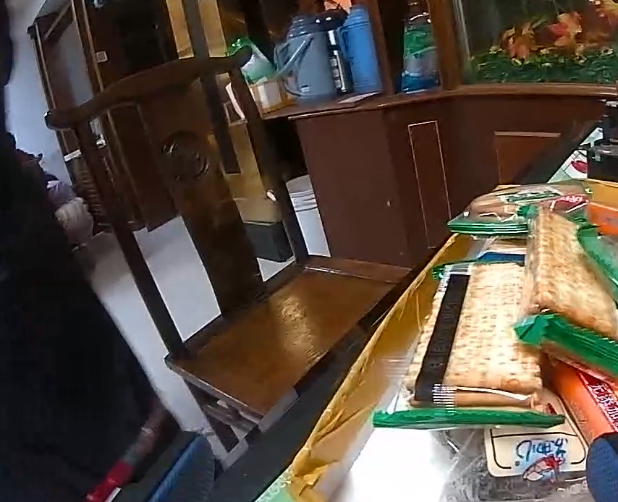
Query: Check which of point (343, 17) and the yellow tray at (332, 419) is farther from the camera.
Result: point (343, 17)
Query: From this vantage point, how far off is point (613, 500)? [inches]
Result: around 2.8 inches
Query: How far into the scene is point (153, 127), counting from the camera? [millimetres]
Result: around 789 millimetres
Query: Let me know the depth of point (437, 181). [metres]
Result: around 1.554 metres
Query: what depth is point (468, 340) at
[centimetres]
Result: around 15.3 centimetres
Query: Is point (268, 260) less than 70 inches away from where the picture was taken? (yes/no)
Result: no
